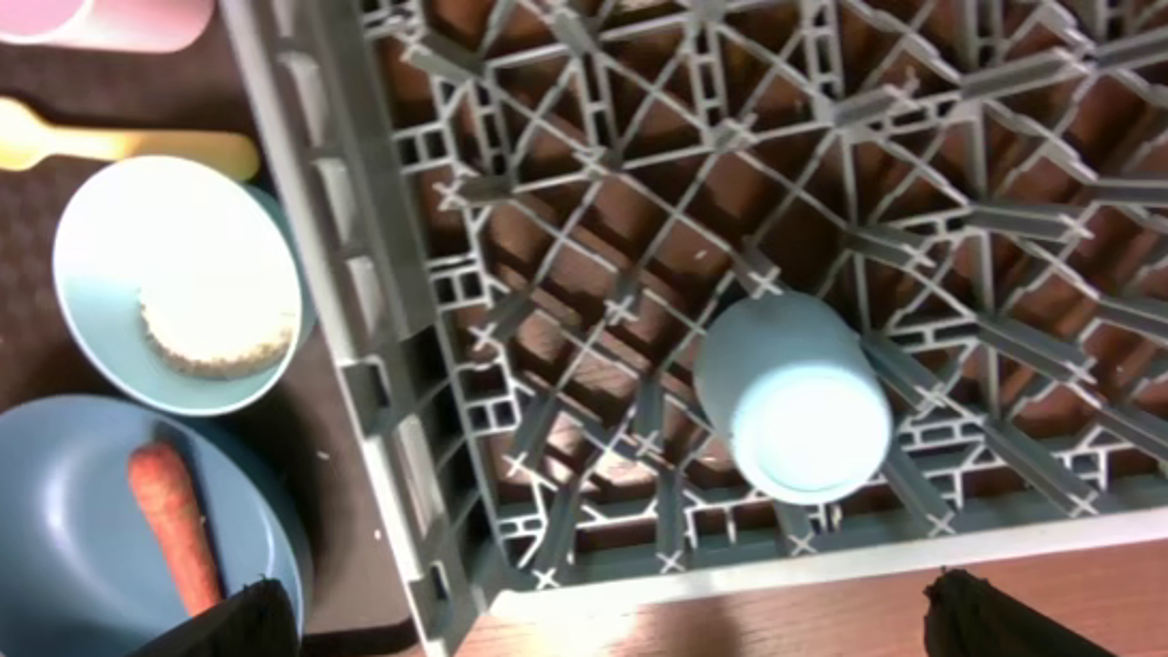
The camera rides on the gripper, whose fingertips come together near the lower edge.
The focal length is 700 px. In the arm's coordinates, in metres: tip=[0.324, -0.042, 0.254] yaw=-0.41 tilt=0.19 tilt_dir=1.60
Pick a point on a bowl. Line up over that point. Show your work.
Bowl: pixel (163, 217)
Spot straight below the gripper: (642, 319)
Offset right in the image: about -0.234 m
Offset up in the image: about 0.050 m
Image right, in the arm's axes = (cos(yaw), sin(yaw)) = (cos(-0.41), sin(-0.41)) = (0.917, -0.399)
Image up, in the arm's axes = (-sin(yaw), cos(yaw)) = (0.399, 0.917)
Move = offset right * image right + offset up * image up = -0.234 * (0.917, -0.399) + 0.050 * (0.399, 0.917) = (-0.195, 0.139) m
Goal = tip + move = (0.324, -0.042) + (-0.195, 0.139) = (0.129, 0.097) m
Distance to move = sqrt((-0.195)^2 + 0.139^2) = 0.239 m
Lined up before moving (within 0.02 m)? 0.239 >= 0.02, so no
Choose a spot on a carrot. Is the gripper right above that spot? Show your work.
Carrot: pixel (159, 474)
Spot straight below the gripper: (642, 319)
Offset right in the image: about -0.258 m
Offset up in the image: about -0.086 m
Image right, in the arm's axes = (cos(yaw), sin(yaw)) = (cos(-0.41), sin(-0.41)) = (0.917, -0.399)
Image up, in the arm's axes = (-sin(yaw), cos(yaw)) = (0.399, 0.917)
Move = offset right * image right + offset up * image up = -0.258 * (0.917, -0.399) + (-0.086) * (0.399, 0.917) = (-0.271, 0.024) m
Goal = tip + move = (0.324, -0.042) + (-0.271, 0.024) = (0.053, -0.018) m
Distance to move = sqrt((-0.271)^2 + 0.024^2) = 0.272 m
Lined up (within 0.02 m)? 0.272 >= 0.02, so no
